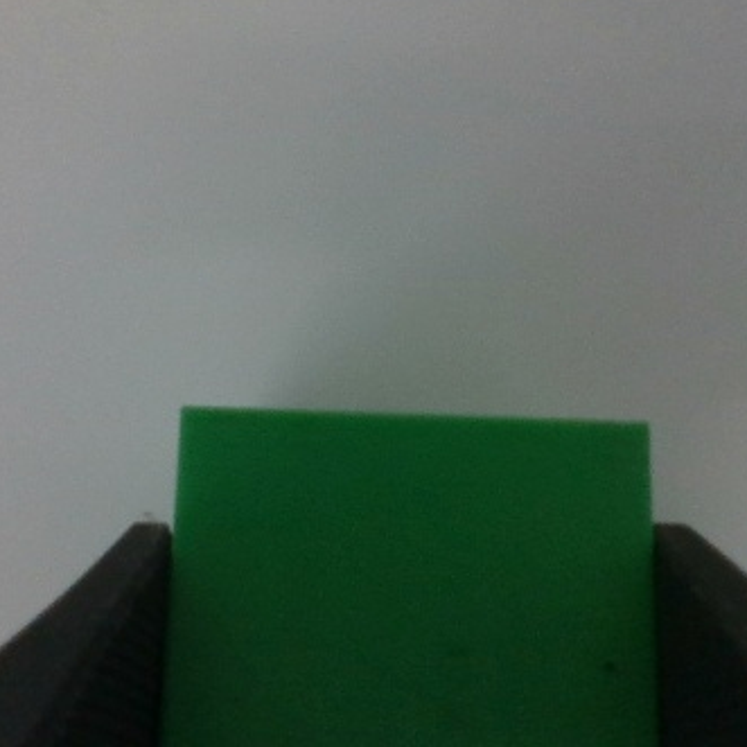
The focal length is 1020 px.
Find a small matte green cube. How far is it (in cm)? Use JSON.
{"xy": [416, 590], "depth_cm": 11.2}
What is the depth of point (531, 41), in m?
0.169
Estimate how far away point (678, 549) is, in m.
0.109
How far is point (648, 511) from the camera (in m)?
0.119
